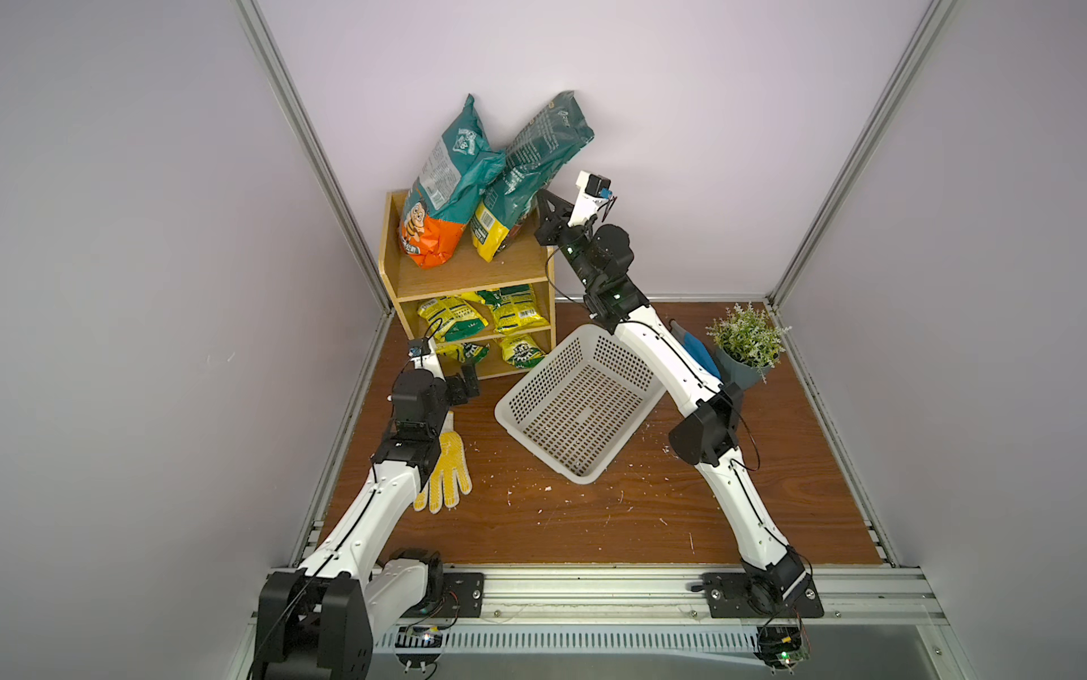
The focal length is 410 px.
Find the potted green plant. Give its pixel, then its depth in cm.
(748, 344), 91.4 cm
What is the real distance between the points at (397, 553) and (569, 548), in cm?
32.2
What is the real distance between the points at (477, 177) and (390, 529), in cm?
56.7
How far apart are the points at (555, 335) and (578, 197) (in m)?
0.375
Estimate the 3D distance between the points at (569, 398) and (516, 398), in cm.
15.2
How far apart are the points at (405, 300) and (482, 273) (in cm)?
16.0
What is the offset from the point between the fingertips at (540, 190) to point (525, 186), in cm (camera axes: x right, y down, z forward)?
-2.8, -1.1, 0.9
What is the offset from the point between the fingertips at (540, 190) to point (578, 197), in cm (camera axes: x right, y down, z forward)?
6.7, 3.5, -6.7
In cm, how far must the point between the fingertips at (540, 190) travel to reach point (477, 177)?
11.3
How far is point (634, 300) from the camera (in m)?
0.681
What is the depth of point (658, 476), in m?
0.894
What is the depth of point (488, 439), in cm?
95.3
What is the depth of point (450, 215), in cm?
77.6
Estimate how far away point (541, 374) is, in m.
0.965
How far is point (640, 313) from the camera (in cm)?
66.8
